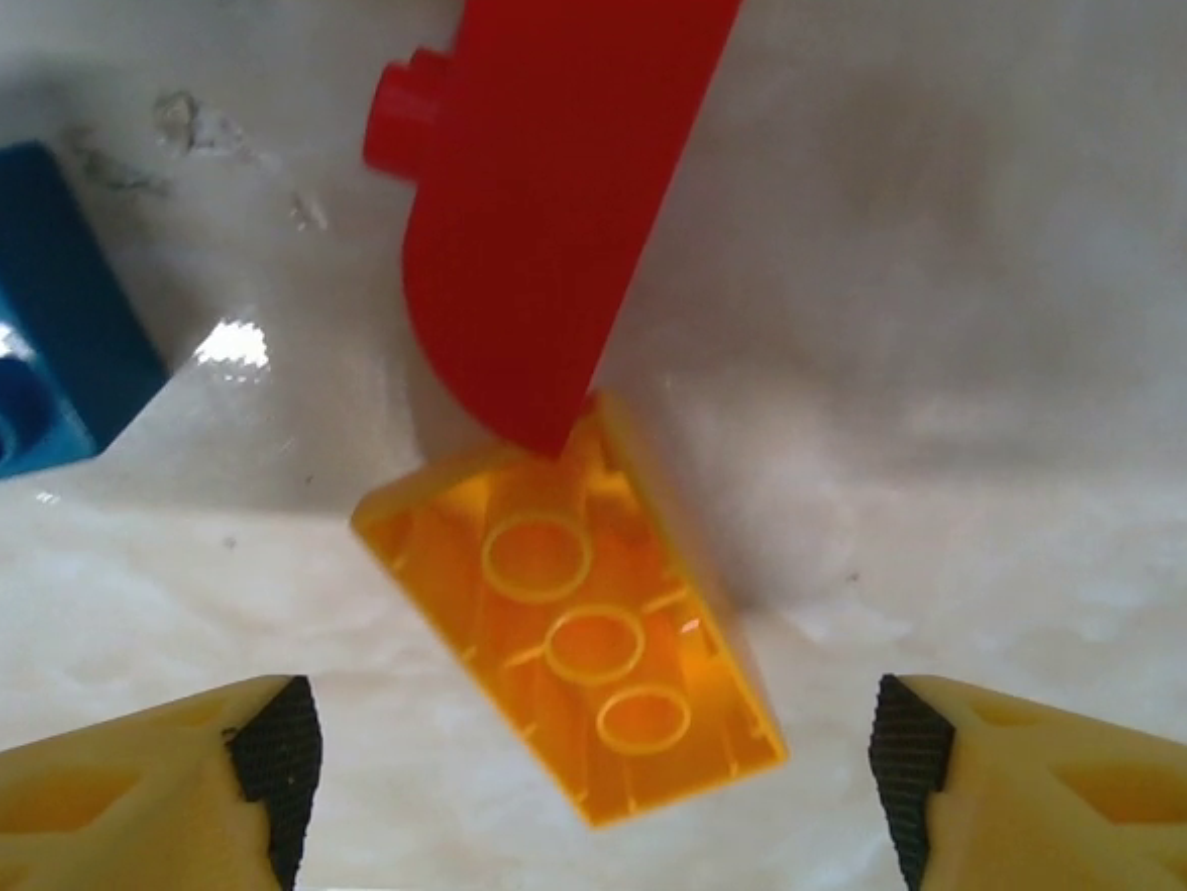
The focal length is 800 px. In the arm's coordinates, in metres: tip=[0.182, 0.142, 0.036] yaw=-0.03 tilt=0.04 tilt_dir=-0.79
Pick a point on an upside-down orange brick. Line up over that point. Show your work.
Upside-down orange brick: pixel (594, 651)
Spot straight below the gripper: (595, 644)
Error right in the picture ≈ 0.000 m
Error up in the picture ≈ -0.002 m
Picture right, in the arm's axes = (cos(yaw), sin(yaw)) = (cos(-0.03), sin(-0.03)) = (1.000, -0.030)
Picture up, in the arm's axes = (-sin(yaw), cos(yaw)) = (0.030, 1.000)
Move = error right × picture right + error up × picture up = 0.000 × (1.000, -0.030) + (-0.002) × (0.030, 1.000) = (0.000, -0.002) m
New position = tip + move = (0.182, 0.142) + (0.000, -0.002) = (0.182, 0.140) m
Distance to move = √(0.000² + (-0.002)²) = 0.002 m
Lined up before the move (within 0.02 m)? 0.002 < 0.02, so yes
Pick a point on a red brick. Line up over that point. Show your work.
Red brick: pixel (556, 146)
Spot straight below the gripper: (595, 644)
Error right in the picture ≈ -0.003 m
Error up in the picture ≈ 0.064 m
Picture right, in the arm's axes = (cos(yaw), sin(yaw)) = (cos(-0.03), sin(-0.03)) = (1.000, -0.030)
Picture up, in the arm's axes = (-sin(yaw), cos(yaw)) = (0.030, 1.000)
Move = error right × picture right + error up × picture up = -0.003 × (1.000, -0.030) + 0.064 × (0.030, 1.000) = (-0.001, 0.064) m
New position = tip + move = (0.182, 0.142) + (-0.001, 0.064) = (0.181, 0.206) m
Distance to move = √((-0.001)² + 0.064²) = 0.064 m
Lined up before the move (within 0.02 m)? 0.064 ≥ 0.02, so no
